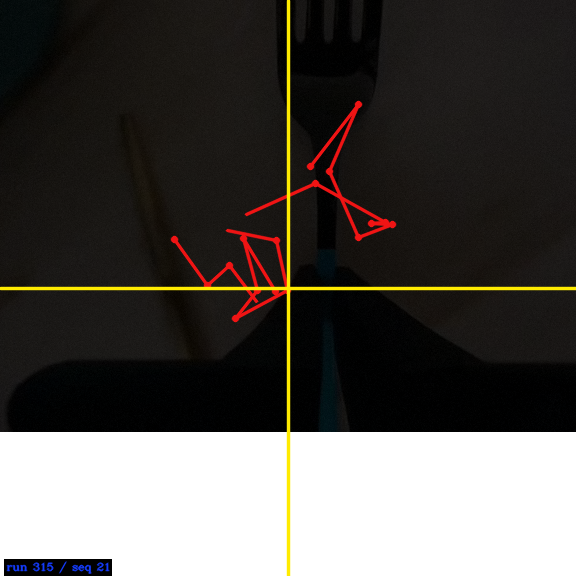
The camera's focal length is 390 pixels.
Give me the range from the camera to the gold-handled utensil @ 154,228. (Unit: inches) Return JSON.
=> {"answer_in": 4.8}
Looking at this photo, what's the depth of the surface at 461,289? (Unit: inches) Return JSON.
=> {"answer_in": 4.5}
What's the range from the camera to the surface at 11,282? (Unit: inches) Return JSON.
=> {"answer_in": 5.0}
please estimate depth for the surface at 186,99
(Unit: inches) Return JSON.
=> {"answer_in": 4.5}
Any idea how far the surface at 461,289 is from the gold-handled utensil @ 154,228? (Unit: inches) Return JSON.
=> {"answer_in": 3.7}
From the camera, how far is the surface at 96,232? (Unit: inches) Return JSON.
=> {"answer_in": 4.8}
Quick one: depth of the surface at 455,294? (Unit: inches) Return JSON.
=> {"answer_in": 4.5}
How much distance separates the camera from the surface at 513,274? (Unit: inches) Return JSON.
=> {"answer_in": 4.4}
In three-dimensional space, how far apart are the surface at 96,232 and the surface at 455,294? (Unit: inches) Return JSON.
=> {"answer_in": 4.4}
